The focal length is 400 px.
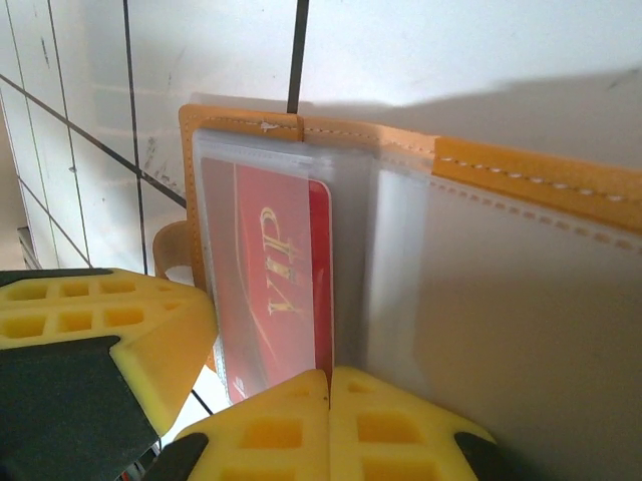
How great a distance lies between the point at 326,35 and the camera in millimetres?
86

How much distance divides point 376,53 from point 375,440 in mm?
74

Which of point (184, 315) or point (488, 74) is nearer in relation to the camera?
point (488, 74)

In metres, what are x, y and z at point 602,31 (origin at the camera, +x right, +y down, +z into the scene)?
(0.038, -0.029, 0.053)

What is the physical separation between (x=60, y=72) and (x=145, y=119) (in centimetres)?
11.1

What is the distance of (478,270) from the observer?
7.2 centimetres

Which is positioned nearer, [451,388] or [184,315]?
[451,388]

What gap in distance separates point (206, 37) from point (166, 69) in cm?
3.0

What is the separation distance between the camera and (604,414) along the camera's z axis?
0.205 feet

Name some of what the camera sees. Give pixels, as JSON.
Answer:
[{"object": "clear plastic sleeves", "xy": [401, 261]}]

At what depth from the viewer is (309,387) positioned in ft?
0.26

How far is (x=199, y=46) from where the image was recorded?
121 millimetres

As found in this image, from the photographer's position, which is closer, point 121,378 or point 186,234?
point 121,378

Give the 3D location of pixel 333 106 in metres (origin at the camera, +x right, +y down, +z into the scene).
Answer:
(0.003, -0.031, 0.090)

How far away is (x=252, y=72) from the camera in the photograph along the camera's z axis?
0.350 feet

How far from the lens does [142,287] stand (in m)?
0.13

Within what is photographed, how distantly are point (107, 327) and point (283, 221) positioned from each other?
6.2 centimetres

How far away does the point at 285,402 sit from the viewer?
74 millimetres
